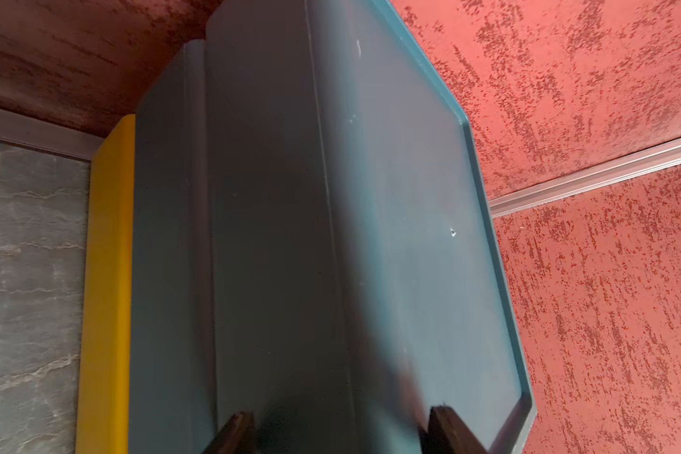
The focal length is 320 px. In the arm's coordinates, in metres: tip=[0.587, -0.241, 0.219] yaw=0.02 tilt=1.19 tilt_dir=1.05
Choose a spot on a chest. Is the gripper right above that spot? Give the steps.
Chest: at (333, 206)
Spot straight below the gripper: (342, 424)
Gap right in the picture ≈ -0.027 m
Gap up in the picture ≈ 0.051 m
Picture right, in the arm's axes = (cos(yaw), sin(yaw)) = (cos(0.02), sin(0.02)) = (1.000, 0.020)
Picture up, in the arm's axes = (-sin(yaw), cos(yaw)) = (-0.020, 1.000)
Move = gap right · picture right + gap up · picture up = -0.027 · (1.000, 0.020) + 0.051 · (-0.020, 1.000) = (-0.028, 0.050) m
Goal = tip + move = (0.587, -0.241) + (-0.028, 0.050) = (0.559, -0.191) m
Distance to move = √((-0.028)² + 0.050²) = 0.057 m
Lined up (within 0.02 m)? 0.057 ≥ 0.02, so no
